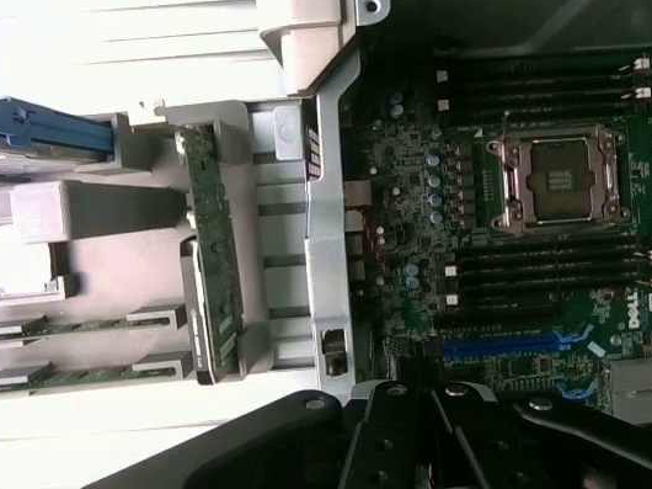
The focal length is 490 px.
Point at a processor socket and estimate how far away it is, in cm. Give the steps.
Pixel: (559, 171)
Edge pixels: (503, 184), (616, 177)
Size in pixels = sqrt((616 - 503)^2 + (184 - 177)^2) = 113 px
True size ≈ 8.3 cm
Distance from the camera = focal length * true size / size in pixels = 490 * 8.3 / 113 = 36.0 cm
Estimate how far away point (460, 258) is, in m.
0.35
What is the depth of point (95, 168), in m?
0.33
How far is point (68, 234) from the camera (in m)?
0.23
